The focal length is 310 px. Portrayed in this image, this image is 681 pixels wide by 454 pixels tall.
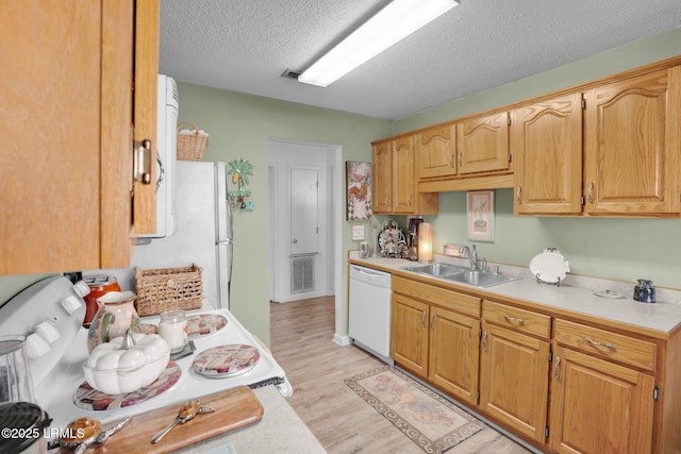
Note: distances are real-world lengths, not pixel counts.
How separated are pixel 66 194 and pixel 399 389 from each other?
2766 mm

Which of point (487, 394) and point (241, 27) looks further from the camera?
point (487, 394)

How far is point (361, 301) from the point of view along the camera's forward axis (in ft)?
10.7

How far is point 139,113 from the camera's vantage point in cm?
35

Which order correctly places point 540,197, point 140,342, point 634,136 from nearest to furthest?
point 140,342, point 634,136, point 540,197

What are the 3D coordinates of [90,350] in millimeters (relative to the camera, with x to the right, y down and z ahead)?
(-835, 413, 1048)

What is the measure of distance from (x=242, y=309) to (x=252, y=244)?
614 mm

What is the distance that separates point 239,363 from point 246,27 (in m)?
1.75

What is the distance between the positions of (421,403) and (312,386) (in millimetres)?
886

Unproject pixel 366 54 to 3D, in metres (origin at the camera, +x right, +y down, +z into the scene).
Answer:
(0.16, -1.07, 1.95)

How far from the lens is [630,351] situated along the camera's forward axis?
150cm

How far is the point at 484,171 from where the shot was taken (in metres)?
2.44

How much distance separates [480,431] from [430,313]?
83 cm

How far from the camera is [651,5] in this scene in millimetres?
1561

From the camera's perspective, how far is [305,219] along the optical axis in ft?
16.6

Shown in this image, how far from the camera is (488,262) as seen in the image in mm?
2754

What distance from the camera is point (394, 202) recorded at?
3314mm

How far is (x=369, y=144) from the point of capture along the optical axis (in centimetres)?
363

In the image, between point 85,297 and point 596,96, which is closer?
point 85,297

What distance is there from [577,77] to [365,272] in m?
2.29

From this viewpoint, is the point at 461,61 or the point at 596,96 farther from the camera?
the point at 461,61

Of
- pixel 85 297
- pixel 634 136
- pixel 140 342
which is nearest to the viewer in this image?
pixel 140 342

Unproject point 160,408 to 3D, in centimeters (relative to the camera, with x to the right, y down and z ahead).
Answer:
(-48, 49, 84)
